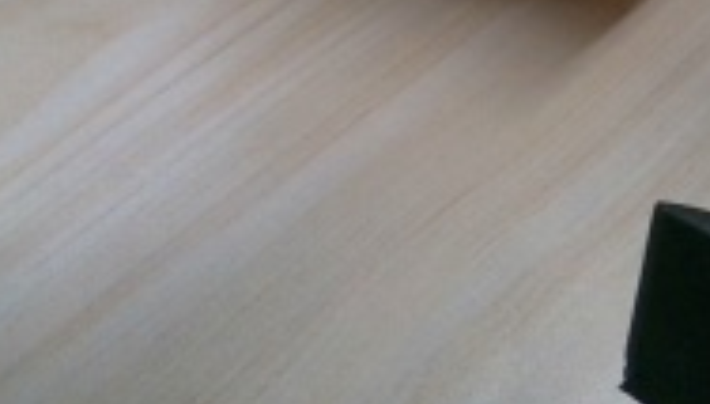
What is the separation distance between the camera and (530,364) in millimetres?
147

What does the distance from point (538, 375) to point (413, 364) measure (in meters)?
0.02

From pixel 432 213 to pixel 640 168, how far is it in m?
0.05

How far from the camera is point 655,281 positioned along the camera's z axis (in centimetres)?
9.9

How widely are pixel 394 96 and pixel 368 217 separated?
3.2 centimetres

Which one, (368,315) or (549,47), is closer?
(368,315)

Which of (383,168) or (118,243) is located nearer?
(118,243)

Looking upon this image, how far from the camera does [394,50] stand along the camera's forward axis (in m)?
0.18

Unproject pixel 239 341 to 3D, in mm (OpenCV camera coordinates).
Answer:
(-19, 23, 134)

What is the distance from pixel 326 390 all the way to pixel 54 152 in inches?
2.56

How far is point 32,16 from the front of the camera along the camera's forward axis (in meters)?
0.16

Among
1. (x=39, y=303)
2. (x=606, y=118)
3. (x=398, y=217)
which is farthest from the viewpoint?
(x=606, y=118)

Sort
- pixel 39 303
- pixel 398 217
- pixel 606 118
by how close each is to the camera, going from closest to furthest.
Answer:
pixel 39 303
pixel 398 217
pixel 606 118

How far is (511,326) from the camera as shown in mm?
150

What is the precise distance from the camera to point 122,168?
147mm

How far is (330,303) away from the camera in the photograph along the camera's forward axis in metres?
0.14

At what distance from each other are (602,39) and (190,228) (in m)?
0.11

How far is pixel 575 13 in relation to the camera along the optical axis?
20.3 centimetres

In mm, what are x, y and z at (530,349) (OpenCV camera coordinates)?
(29, 25, 149)

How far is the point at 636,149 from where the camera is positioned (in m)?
0.18

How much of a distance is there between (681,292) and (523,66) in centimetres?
10.1

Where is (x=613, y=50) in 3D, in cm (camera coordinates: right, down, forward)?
(5.8, -3.5, 19.9)
